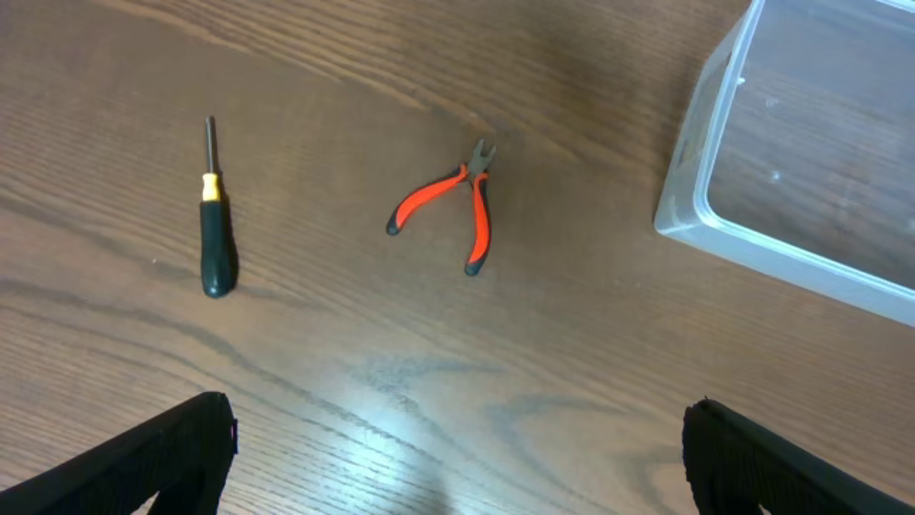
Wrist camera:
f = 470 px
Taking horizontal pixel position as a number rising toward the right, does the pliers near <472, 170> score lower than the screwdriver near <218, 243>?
no

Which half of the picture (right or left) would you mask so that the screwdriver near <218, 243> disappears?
left

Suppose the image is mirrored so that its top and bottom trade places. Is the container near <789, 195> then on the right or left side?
right

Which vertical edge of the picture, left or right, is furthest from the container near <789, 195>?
left

